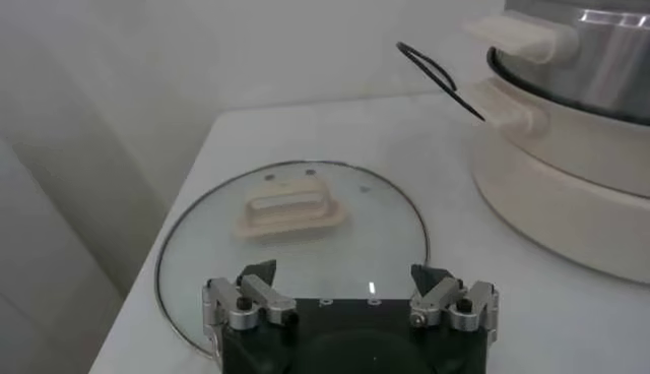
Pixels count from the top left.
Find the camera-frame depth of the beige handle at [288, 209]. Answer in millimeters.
342
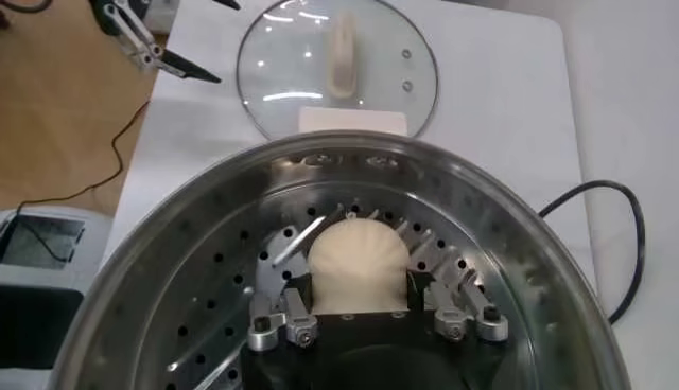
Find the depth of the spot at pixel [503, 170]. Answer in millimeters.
468
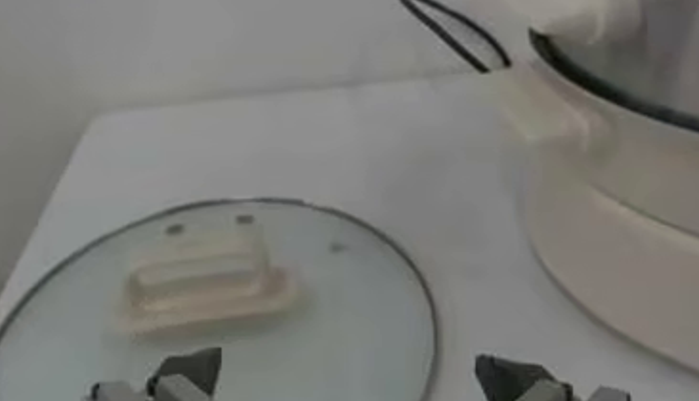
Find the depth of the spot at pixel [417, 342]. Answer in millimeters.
382
